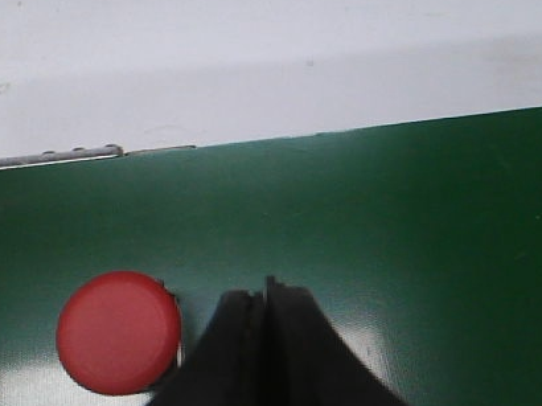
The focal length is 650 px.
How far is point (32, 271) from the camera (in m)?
0.278
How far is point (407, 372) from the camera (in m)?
0.273
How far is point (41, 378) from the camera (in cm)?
26.6
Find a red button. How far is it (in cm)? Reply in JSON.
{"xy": [120, 319], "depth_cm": 22.0}
